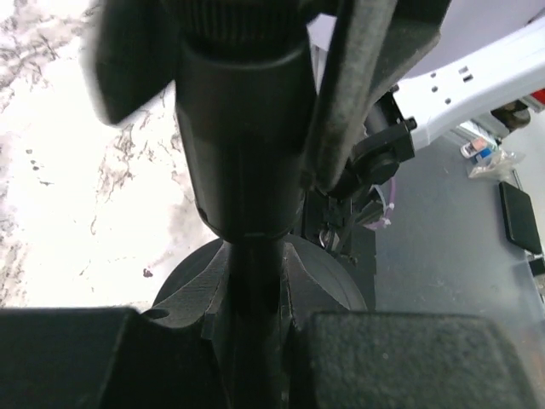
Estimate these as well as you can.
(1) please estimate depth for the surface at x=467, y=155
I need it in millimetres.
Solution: Approximately 710 mm
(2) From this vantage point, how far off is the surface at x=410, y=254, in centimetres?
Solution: Approximately 48.1 cm
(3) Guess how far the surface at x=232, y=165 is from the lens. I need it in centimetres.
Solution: Approximately 6.5 cm
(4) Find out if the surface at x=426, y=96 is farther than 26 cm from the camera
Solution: Yes
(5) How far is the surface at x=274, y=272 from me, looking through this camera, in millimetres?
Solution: Approximately 102 mm
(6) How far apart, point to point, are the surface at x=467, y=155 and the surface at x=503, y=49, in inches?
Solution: Approximately 17.6 in
